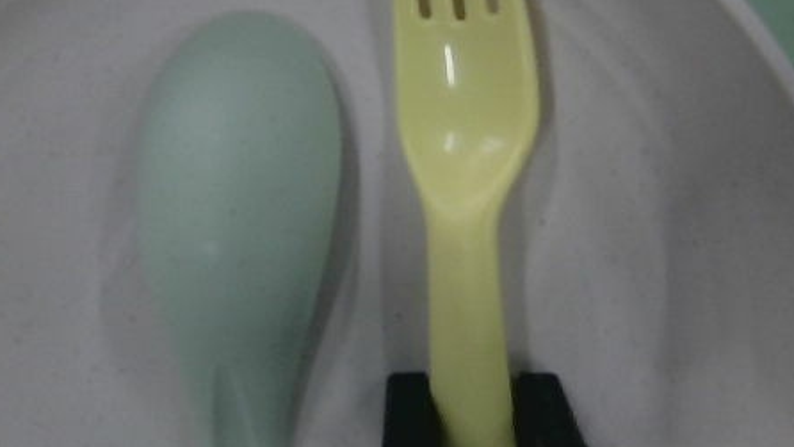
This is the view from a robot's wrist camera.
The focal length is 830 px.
> What's the span of the grey-green spoon along its longest direction? Reply in plain English.
I make the grey-green spoon about 8.0 centimeters.
> What's the minimum gripper opening that fits around the grey-green spoon? Reply in plain English.
I'd estimate 3.3 centimeters.
> Can you tell how far the pale-yellow fork is from the camera? Reply in plain English.
Maybe 14.0 centimeters.
> What's the as-the-crow-flies distance from the pale-yellow fork near (461, 111) to the grey-green spoon near (239, 198)? Reply in plain English.
roughly 4.0 centimeters
